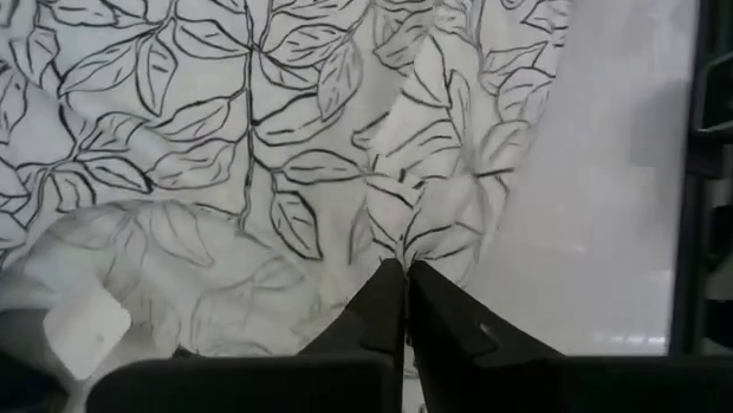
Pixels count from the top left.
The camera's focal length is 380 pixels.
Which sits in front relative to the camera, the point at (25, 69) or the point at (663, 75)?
The point at (25, 69).
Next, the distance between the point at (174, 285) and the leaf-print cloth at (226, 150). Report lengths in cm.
Approximately 7.8 cm.
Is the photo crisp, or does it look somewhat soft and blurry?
It looks somewhat soft and blurry.
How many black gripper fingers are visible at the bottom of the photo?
There are two black gripper fingers.
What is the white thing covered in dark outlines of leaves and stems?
It is a piece of cloth with a leaf print.
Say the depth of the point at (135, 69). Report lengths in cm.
Approximately 21.7 cm.
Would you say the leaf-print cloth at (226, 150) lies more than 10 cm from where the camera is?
Yes.
